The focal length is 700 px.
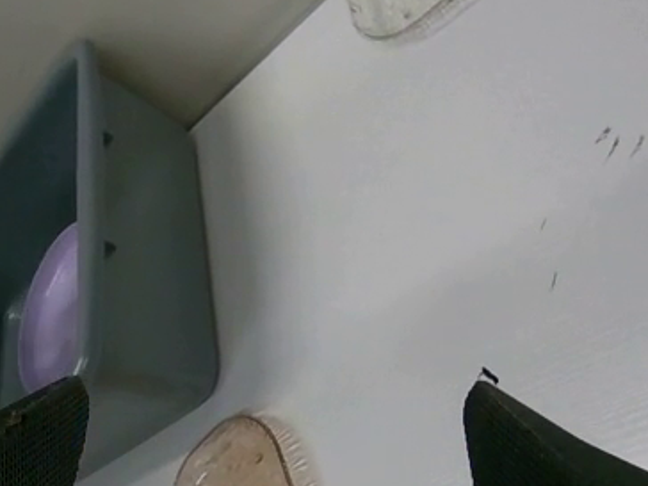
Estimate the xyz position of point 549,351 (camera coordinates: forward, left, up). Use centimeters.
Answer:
(38.9, -12.5, -6.1)

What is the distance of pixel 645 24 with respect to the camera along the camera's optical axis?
41.3cm

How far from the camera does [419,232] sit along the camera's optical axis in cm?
48.4

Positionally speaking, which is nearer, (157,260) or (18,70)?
(157,260)

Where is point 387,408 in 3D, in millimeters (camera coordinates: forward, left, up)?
(456, -41, -110)

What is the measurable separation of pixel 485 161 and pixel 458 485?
20.5 cm

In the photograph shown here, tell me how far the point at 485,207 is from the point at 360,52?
20.6 cm

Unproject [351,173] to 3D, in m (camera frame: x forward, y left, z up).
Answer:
(0.552, -0.021, 0.053)

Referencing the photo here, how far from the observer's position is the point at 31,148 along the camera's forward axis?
749 millimetres

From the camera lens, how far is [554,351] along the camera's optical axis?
386 mm

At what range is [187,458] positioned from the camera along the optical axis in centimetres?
58.7

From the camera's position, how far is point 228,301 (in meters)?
0.617

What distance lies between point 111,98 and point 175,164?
8.5 centimetres

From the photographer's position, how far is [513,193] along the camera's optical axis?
1.441 ft

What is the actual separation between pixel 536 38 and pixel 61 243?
1.842 feet

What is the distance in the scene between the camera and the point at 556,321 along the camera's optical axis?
0.392 m

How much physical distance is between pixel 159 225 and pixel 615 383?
0.397 meters

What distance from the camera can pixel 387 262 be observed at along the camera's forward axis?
49.6cm

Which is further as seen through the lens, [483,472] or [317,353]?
[317,353]

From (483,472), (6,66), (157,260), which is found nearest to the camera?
(483,472)

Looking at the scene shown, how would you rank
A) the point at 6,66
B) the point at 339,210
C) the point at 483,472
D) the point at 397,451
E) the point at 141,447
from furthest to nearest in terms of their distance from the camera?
the point at 6,66 → the point at 141,447 → the point at 339,210 → the point at 397,451 → the point at 483,472

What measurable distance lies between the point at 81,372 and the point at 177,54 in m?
0.370

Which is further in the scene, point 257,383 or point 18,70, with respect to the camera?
point 18,70
